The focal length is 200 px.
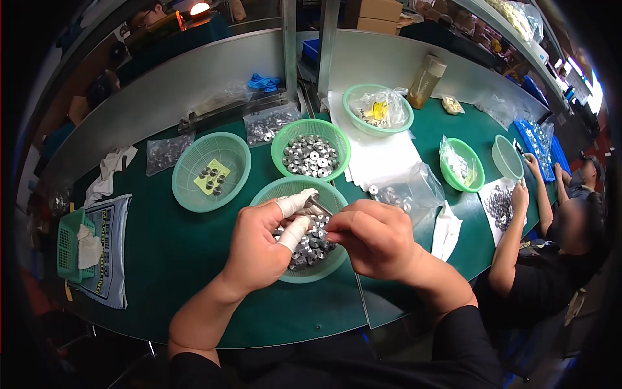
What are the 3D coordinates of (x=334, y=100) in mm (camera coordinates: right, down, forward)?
(52, -275, 517)

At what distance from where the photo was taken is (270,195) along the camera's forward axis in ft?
1.207

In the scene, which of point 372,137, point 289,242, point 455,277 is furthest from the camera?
point 372,137

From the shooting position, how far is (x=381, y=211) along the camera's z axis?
0.639 ft

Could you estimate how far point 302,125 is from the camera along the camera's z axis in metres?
0.463

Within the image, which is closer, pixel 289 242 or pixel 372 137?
pixel 289 242

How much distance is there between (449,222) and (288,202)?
40.0cm

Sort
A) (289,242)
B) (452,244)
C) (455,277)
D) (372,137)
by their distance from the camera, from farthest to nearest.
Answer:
1. (372,137)
2. (452,244)
3. (455,277)
4. (289,242)

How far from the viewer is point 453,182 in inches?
16.53

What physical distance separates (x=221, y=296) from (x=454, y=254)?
0.484 metres

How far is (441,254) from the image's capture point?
0.385 metres

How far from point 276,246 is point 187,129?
46.2 centimetres

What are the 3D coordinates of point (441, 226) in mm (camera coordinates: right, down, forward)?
(297, 67, 401)

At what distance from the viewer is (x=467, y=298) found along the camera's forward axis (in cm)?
24.8

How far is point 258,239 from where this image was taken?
0.191 m

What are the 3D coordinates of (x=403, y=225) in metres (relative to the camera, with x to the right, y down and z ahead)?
(0.085, 0.027, 0.181)

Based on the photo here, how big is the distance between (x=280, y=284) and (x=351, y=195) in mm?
233

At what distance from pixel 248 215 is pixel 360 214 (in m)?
0.113

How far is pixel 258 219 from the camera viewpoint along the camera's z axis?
194mm

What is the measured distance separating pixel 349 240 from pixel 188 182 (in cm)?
39.8

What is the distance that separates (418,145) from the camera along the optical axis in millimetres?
496

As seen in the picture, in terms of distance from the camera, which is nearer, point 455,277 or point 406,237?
point 406,237
